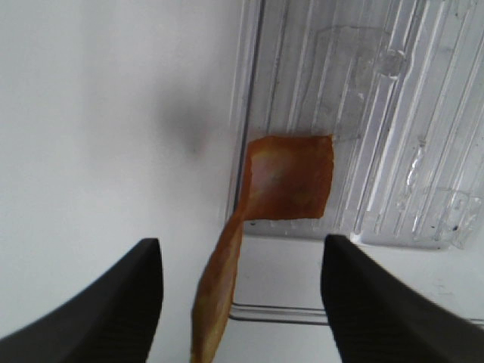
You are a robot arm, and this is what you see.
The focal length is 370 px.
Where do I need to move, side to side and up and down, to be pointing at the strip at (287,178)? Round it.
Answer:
2cm right, 0cm up
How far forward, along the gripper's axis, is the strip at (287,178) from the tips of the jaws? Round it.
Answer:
6cm
